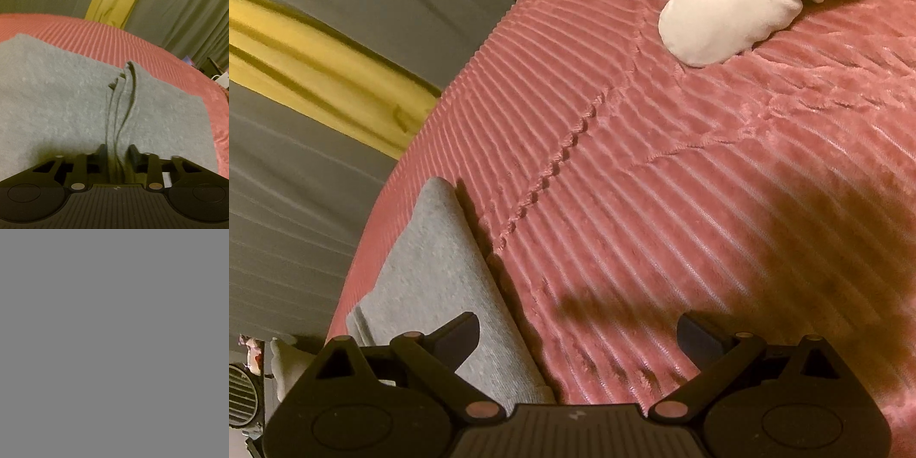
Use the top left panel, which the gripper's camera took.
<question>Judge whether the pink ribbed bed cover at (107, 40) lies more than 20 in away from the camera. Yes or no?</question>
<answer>No.</answer>
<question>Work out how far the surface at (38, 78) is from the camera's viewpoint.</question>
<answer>Around 15.0 cm.</answer>
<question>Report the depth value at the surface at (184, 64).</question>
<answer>Around 45.9 cm.</answer>
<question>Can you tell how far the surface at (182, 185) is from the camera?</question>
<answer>Around 5.6 cm.</answer>
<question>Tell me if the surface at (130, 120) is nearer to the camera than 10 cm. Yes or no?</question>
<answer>No.</answer>
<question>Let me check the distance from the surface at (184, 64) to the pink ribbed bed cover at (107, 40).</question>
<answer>Around 34.3 cm.</answer>
